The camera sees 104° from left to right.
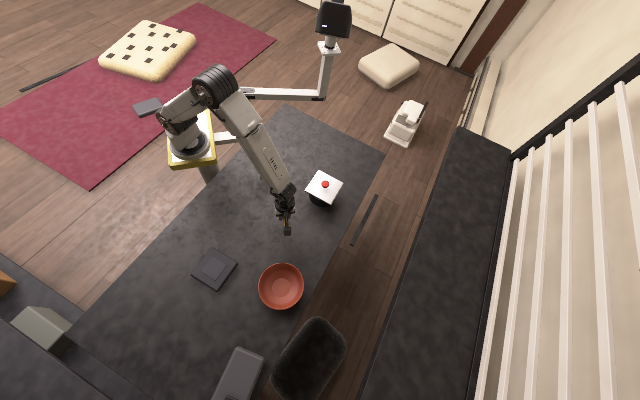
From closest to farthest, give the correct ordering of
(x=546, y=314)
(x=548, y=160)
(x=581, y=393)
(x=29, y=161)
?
(x=581, y=393) → (x=546, y=314) → (x=548, y=160) → (x=29, y=161)

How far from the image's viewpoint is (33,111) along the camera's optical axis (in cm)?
206.4

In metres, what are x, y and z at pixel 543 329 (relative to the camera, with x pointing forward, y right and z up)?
(0.842, 0.744, -0.431)

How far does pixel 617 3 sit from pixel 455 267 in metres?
1.810

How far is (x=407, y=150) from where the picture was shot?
8.035ft

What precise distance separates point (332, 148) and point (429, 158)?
1465 mm

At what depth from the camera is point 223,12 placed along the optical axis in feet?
10.215

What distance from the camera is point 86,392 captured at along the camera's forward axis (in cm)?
86.1

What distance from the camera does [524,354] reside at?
860 mm

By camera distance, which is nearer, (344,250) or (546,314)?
(546,314)

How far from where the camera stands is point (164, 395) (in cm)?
80.0

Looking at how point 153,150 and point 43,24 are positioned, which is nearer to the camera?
point 153,150

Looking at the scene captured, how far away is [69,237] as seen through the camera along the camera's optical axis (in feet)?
5.499

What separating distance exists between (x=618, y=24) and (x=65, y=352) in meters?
3.391

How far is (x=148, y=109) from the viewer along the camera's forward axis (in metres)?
2.185

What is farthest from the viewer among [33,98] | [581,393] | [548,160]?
[33,98]

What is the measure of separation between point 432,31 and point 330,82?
1.368m

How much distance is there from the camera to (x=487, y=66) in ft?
9.672

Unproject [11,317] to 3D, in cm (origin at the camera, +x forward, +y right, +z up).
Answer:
(140.8, -171.6, -65.4)

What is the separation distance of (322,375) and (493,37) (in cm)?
363.2

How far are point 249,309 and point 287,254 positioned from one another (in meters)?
0.250

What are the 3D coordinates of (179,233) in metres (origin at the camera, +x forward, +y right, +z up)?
(1.043, -0.579, -0.138)

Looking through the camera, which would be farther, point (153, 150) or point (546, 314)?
point (153, 150)
